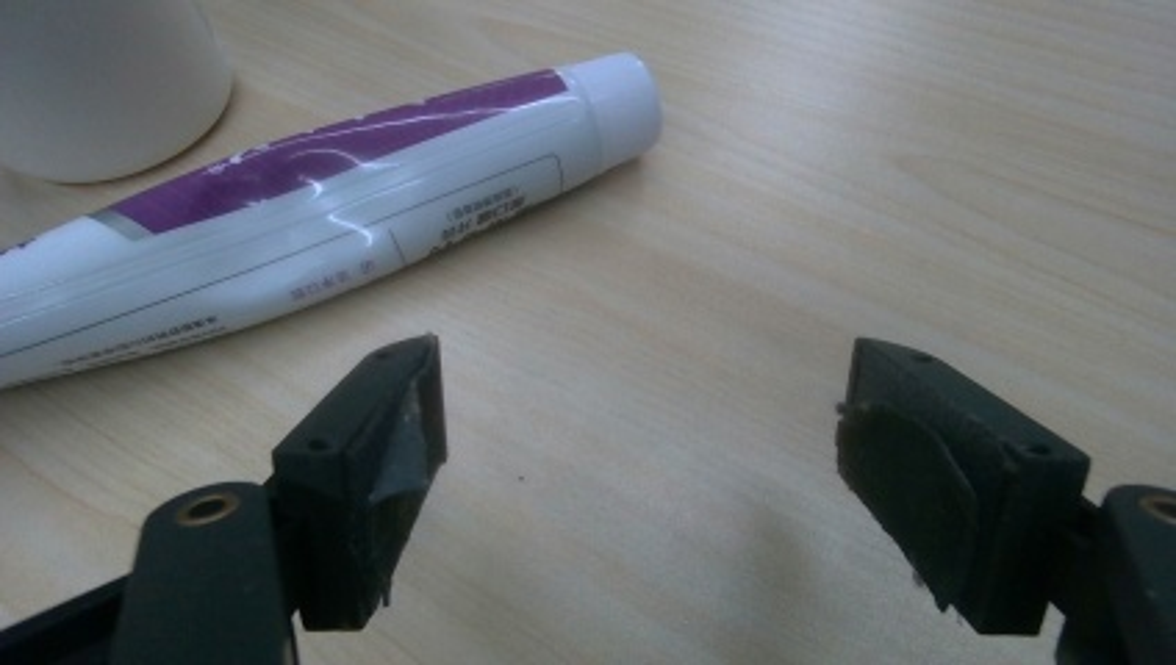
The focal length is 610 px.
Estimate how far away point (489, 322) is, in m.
0.15
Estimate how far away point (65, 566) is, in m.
0.12
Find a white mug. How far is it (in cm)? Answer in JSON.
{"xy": [115, 76], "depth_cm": 15.4}
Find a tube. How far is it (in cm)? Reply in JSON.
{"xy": [328, 206], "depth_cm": 13.6}
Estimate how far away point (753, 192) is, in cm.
17.0
